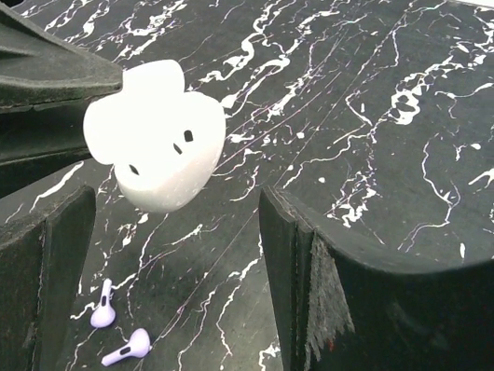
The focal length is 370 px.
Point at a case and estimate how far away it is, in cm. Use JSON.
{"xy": [156, 148], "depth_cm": 12.4}
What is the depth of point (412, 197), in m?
0.273
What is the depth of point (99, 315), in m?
0.245
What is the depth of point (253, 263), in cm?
26.2
